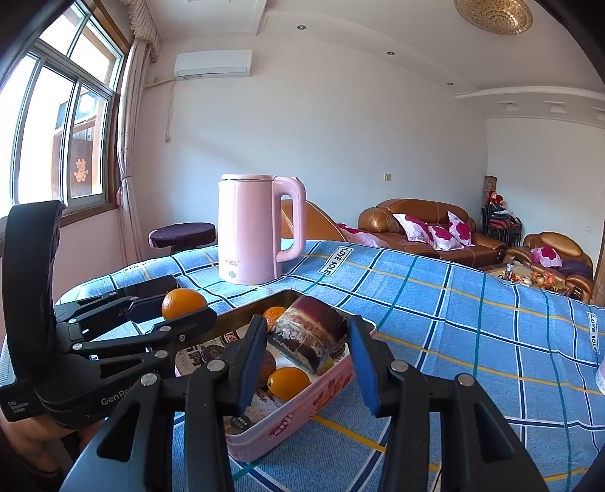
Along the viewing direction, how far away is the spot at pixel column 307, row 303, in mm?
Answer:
115 millimeters from the camera.
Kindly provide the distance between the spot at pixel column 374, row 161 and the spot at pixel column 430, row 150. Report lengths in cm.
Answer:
Best guess: 102.6 centimeters.
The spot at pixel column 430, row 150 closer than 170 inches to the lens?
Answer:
Yes.
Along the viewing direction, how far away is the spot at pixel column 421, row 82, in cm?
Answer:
That's 233.8 centimeters.
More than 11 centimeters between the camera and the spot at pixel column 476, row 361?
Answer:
Yes.
